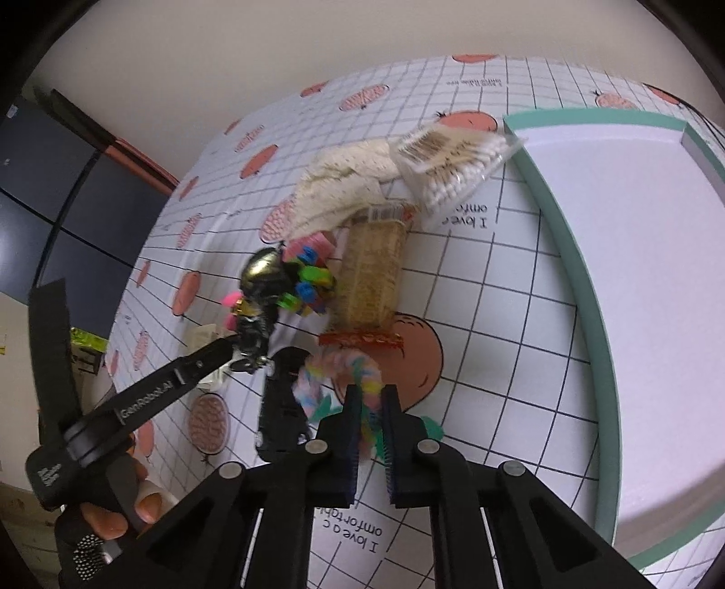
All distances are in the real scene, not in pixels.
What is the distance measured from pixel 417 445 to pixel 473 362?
8.0 centimetres

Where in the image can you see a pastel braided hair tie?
(345, 376)

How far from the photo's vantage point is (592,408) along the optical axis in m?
0.103

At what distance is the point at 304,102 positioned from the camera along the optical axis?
0.367 metres

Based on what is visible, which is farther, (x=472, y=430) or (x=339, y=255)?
(x=339, y=255)

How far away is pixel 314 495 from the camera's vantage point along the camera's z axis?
6.1 cm

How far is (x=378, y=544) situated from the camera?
0.413 feet

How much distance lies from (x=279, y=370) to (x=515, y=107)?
30.4 cm

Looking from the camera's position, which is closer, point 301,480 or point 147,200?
point 301,480

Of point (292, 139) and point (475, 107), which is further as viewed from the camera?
point (292, 139)

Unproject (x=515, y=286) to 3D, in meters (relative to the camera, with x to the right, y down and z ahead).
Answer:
(0.085, -0.018, 0.143)

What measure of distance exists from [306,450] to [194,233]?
419 mm

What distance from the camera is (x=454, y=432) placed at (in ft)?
0.439

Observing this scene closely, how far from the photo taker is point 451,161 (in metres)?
0.149

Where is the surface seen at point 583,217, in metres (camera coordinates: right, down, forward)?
(0.138, -0.065, 0.130)

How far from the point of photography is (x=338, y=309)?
16.3 cm

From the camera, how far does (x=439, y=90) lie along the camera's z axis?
232mm

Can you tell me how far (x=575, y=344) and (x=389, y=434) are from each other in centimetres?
11.2
